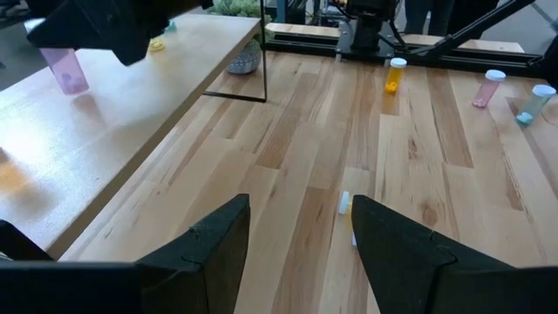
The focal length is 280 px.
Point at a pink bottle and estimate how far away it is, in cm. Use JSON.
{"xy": [494, 75], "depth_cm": 46.4}
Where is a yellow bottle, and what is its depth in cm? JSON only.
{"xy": [398, 64], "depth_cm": 49.9}
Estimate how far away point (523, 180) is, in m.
0.376
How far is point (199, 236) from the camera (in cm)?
7.0
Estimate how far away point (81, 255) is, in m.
0.314
